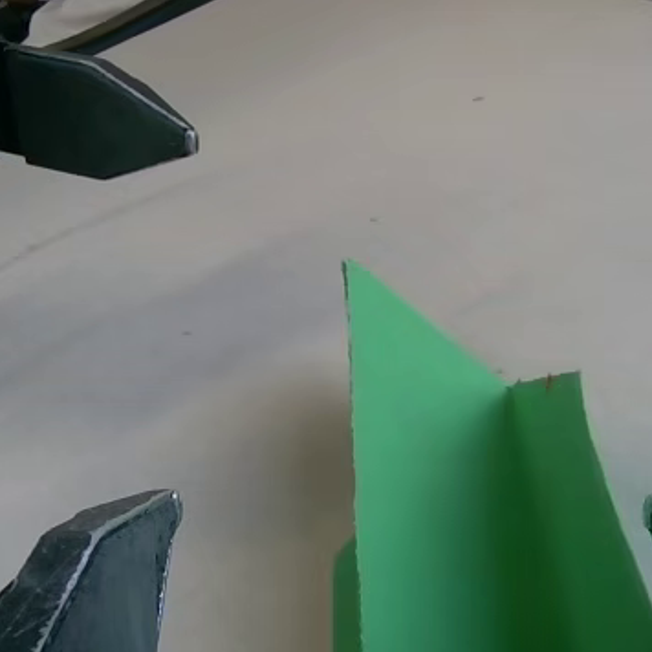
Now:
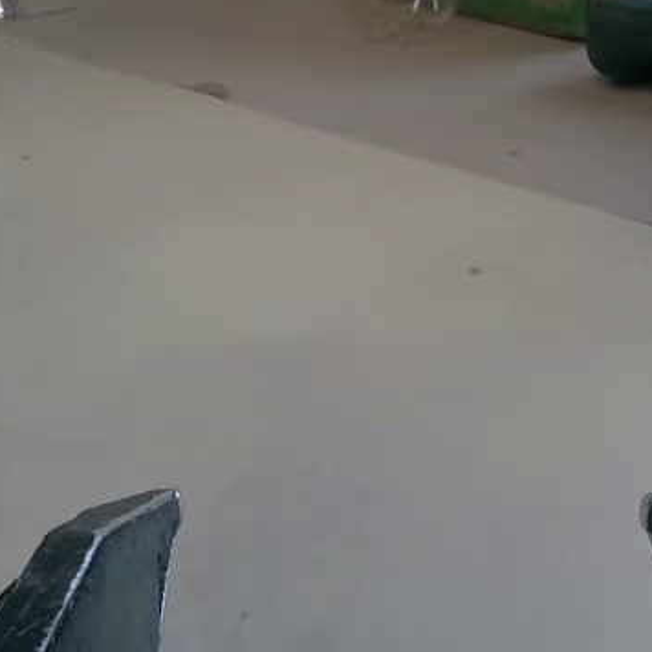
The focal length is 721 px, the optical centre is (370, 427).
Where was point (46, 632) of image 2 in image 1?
on the gripper
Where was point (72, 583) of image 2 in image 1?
on the gripper
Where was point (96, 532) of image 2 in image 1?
on the gripper
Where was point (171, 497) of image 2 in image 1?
on the gripper
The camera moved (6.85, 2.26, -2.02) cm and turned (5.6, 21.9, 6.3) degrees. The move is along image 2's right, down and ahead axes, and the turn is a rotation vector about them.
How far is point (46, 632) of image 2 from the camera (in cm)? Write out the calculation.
Match in image 1: it moves with the camera, so can't triangulate
Depth ≈ 6.4 cm
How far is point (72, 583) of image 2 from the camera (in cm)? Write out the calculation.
Match in image 1: it moves with the camera, so can't triangulate
Depth ≈ 7.0 cm
